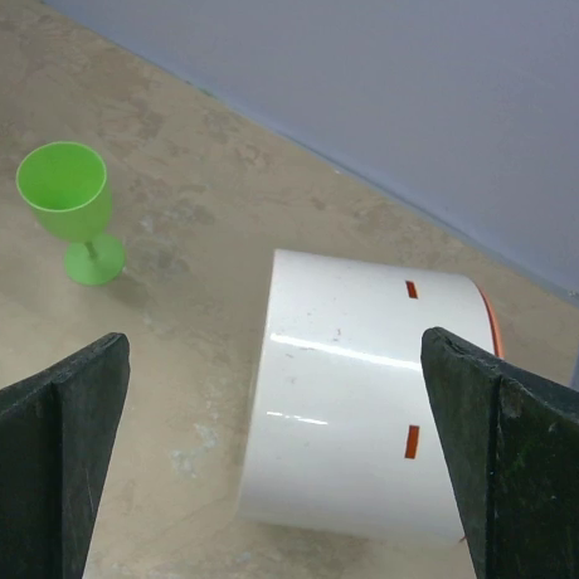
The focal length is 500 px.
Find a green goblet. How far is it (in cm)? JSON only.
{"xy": [62, 181], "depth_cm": 51.9}
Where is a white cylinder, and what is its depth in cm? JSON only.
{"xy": [345, 458], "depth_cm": 32.6}
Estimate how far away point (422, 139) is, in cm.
65.2
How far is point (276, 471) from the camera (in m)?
0.328
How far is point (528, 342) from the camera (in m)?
0.647
